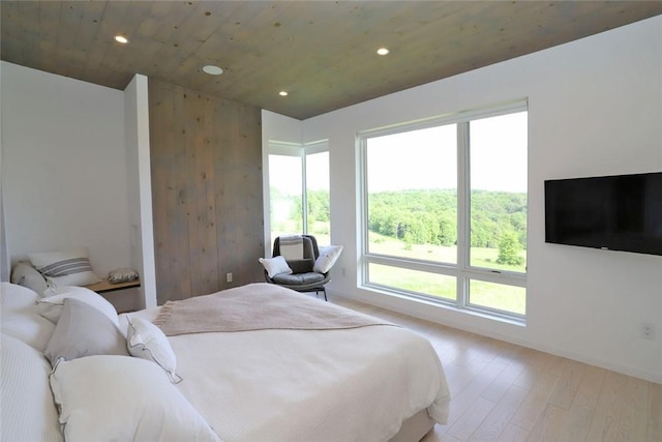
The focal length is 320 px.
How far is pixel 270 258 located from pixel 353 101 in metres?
2.45

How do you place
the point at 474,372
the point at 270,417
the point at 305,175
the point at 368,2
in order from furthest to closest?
1. the point at 305,175
2. the point at 474,372
3. the point at 368,2
4. the point at 270,417

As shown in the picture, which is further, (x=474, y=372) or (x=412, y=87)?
(x=412, y=87)

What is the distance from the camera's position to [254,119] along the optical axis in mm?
4484

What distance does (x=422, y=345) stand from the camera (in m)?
1.82

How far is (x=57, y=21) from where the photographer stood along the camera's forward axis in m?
2.42

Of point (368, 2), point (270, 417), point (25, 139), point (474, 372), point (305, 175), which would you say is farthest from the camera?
point (305, 175)

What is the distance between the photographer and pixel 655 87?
7.52 feet

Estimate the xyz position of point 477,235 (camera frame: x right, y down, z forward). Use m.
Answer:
(1.58, 0.16, 3.42)

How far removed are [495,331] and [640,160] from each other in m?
1.88

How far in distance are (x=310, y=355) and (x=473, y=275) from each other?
2459mm

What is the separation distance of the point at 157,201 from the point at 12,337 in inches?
98.6

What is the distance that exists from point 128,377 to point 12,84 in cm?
380

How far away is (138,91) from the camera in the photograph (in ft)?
11.1

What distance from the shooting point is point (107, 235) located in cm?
376

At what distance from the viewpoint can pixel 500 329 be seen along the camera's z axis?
315 cm

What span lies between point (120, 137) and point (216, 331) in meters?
3.15

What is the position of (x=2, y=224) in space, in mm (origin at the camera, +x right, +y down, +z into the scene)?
(-2908, 27, 2801)

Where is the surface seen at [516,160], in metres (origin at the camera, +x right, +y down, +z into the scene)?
(1.81, -0.58, 3.08)

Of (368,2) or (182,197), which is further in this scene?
(182,197)

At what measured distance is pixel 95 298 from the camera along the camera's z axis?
1.94 meters

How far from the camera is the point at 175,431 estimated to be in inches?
38.5

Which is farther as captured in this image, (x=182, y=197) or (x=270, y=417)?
(x=182, y=197)
